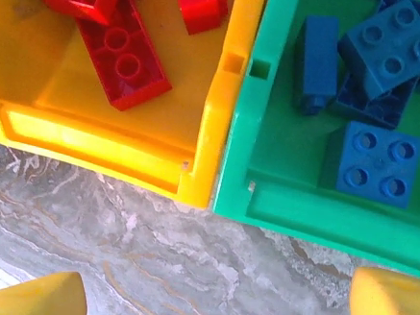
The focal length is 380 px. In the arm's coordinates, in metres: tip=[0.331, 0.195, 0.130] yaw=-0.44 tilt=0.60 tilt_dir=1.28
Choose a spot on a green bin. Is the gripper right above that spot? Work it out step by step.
Green bin: at (337, 213)
Going straight down, the gripper lands at: (237, 242)
Offset right in the picture: about 0.044 m
Offset up in the picture: about 0.016 m
Picture right, in the arm's axes = (cos(yaw), sin(yaw)) = (cos(-0.44), sin(-0.44)) = (0.905, -0.426)
Picture up, in the arm's axes = (-sin(yaw), cos(yaw)) = (0.426, 0.905)
Move = offset right * picture right + offset up * picture up = 0.044 * (0.905, -0.426) + 0.016 * (0.426, 0.905) = (0.047, -0.004) m
Goal = tip + move = (0.331, 0.195) + (0.047, -0.004) = (0.378, 0.191) m
Distance to move = sqrt(0.047^2 + (-0.004)^2) = 0.047 m
Lined up (within 0.02 m)? 0.047 >= 0.02, so no
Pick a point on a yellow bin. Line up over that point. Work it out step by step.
Yellow bin: at (97, 131)
Going straight down, the gripper lands at: (237, 242)
Offset right in the picture: about -0.060 m
Offset up in the picture: about 0.054 m
Picture right, in the arm's axes = (cos(yaw), sin(yaw)) = (cos(-0.44), sin(-0.44)) = (0.905, -0.426)
Picture up, in the arm's axes = (-sin(yaw), cos(yaw)) = (0.426, 0.905)
Move = offset right * picture right + offset up * picture up = -0.060 * (0.905, -0.426) + 0.054 * (0.426, 0.905) = (-0.031, 0.074) m
Goal = tip + move = (0.331, 0.195) + (-0.031, 0.074) = (0.300, 0.269) m
Distance to move = sqrt((-0.031)^2 + 0.074^2) = 0.080 m
Lined up before moving (within 0.02 m)? 0.080 >= 0.02, so no
